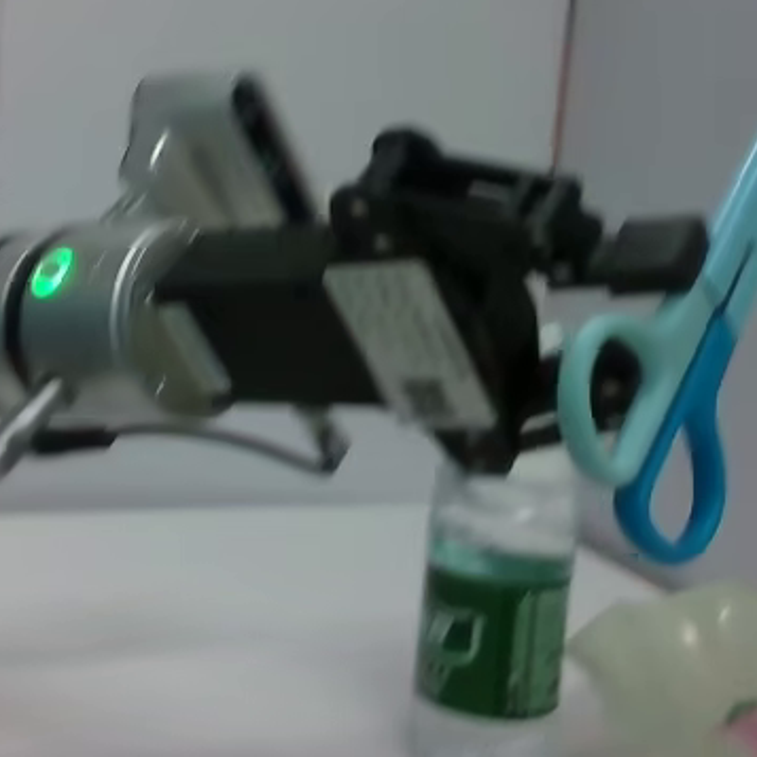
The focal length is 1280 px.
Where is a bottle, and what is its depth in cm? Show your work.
Location: (501, 533)
Endpoints: (425, 598), (566, 609)
Apparent span = √((566 − 425)² + (609 − 598)²) = 141 px
Physical span ≈ 5.5 cm
Depth = focal length × physical span ÷ apparent span = 1280 × 5.5 ÷ 141 = 49.9 cm
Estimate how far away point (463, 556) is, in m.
0.498
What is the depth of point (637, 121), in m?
0.861
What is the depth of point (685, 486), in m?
0.785
